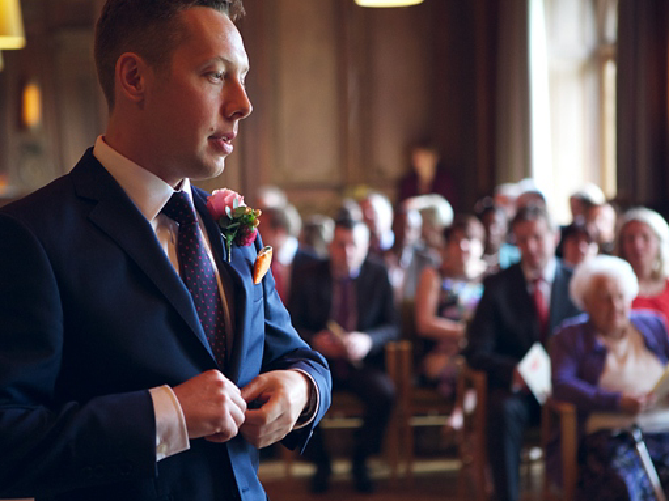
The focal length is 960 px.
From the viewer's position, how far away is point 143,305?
128cm

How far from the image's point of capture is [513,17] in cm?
956

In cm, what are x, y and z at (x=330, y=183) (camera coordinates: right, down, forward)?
(-5, -77, 1101)

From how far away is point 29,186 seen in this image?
413 inches

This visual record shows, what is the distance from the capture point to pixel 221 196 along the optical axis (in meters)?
1.49

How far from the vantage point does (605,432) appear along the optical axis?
385 centimetres

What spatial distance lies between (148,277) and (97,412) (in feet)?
0.66

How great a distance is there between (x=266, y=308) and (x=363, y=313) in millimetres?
3905

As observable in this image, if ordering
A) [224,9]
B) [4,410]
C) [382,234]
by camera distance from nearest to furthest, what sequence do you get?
[4,410] < [224,9] < [382,234]

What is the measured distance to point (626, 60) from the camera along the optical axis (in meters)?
7.70

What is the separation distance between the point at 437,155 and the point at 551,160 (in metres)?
1.83

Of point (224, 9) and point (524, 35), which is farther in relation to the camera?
point (524, 35)

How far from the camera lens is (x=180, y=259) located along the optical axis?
1.40 meters

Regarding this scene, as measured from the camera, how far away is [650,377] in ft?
12.9

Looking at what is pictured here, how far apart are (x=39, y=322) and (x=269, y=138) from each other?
9.72 m

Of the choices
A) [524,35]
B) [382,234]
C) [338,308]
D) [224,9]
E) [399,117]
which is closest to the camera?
[224,9]

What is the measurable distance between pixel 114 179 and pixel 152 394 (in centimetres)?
33

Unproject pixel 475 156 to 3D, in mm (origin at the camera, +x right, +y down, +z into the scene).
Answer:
(1608, -1072, 10895)

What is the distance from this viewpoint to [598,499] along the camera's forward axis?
149 inches

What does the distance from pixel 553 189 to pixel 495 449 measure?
5324mm

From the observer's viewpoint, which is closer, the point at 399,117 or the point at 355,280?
the point at 355,280

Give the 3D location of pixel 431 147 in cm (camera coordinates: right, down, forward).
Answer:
(110, -117, 1087)
